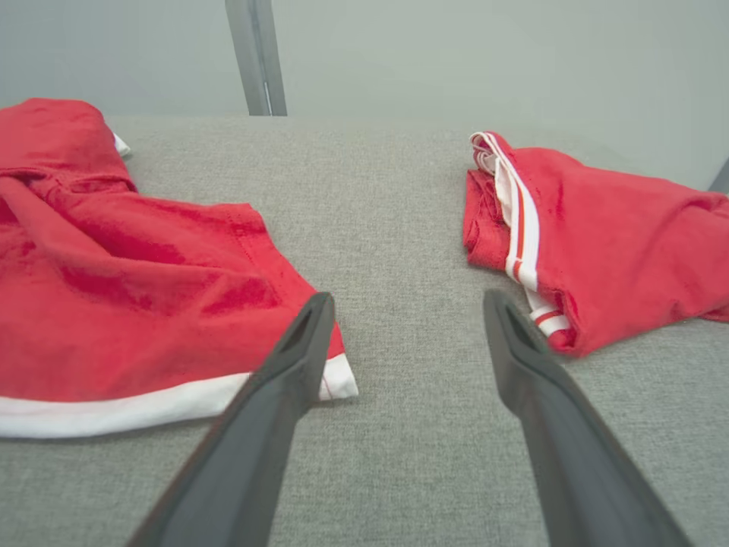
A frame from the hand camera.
**Depth estimate for the garment at pixel (61, 304), please. A rough figure will do.**
0.19 m

**Depth estimate for the spot at pixel (588, 204), please. A rough figure will do.**
0.24 m

**Depth estimate for the spot at pixel (280, 301), please. A rough figure will do.**
0.19 m

**Depth estimate for the spot at pixel (426, 433), please. A rough figure will do.**
0.16 m

**Depth estimate for the spot at pixel (339, 109), please. A rough figure will do.**
0.67 m

**Depth estimate for the spot at pixel (80, 348), please. A rough figure will do.**
0.17 m

